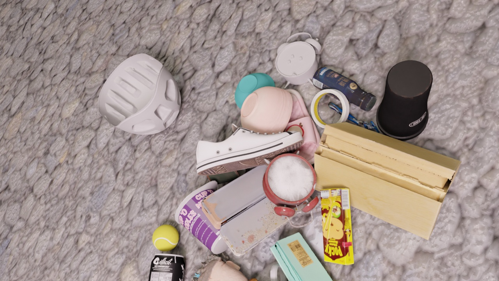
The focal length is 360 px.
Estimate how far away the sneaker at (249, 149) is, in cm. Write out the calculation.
Edges: (195, 157), (301, 134)
Real size parallel to the image plane ≈ 24.4 cm
Size in the image = √((301 − 195)² + (157 − 134)²) = 108 px
Distance = focal length × real size / size in the image = 360 × 24.4 / 108 = 81.3 cm
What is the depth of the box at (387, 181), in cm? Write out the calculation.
Edges: (317, 147), (442, 200)
Real size parallel to the image plane ≈ 27.2 cm
Size in the image = √((442 − 317)² + (200 − 147)²) = 136 px
Distance = focal length × real size / size in the image = 360 × 27.2 / 136 = 72.0 cm
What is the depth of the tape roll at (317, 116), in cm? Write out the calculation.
Edges: (324, 89), (324, 128)
Real size parallel to the image plane ≈ 9.3 cm
Size in the image = 128 − 89 = 39 px
Distance = focal length × real size / size in the image = 360 × 9.3 / 39 = 85.8 cm
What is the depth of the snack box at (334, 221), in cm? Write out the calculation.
Edges: (334, 188), (339, 263)
Real size parallel to the image plane ≈ 15.4 cm
Size in the image = √((339 − 334)² + (263 − 188)²) = 75 px
Distance = focal length × real size / size in the image = 360 × 15.4 / 75 = 73.9 cm
